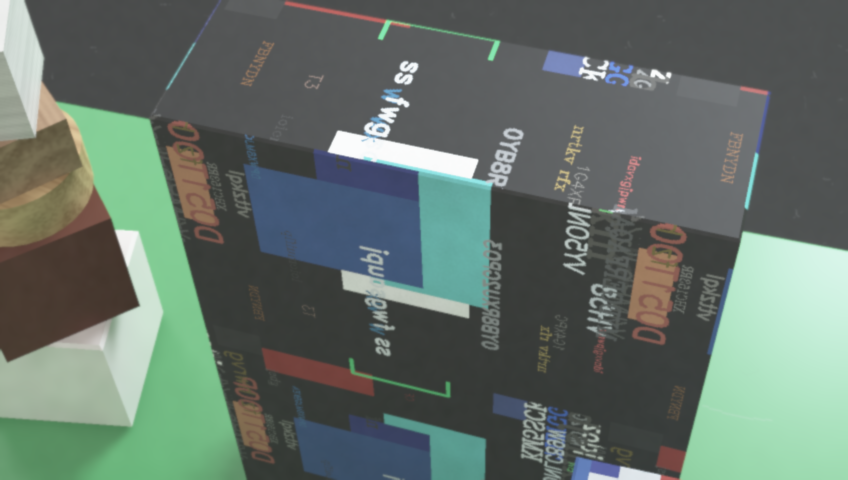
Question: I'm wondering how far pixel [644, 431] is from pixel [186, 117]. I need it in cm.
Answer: 17.4 cm.

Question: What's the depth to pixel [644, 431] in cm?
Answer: 41.7 cm.

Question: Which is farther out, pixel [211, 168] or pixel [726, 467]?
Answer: Pixel [726, 467].

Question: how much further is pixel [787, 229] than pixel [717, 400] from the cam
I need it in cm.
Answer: 85.2 cm.

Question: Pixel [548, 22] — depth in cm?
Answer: 163.0 cm.

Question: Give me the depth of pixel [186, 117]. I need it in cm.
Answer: 36.9 cm.

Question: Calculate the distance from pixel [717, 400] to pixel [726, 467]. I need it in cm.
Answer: 3.2 cm.

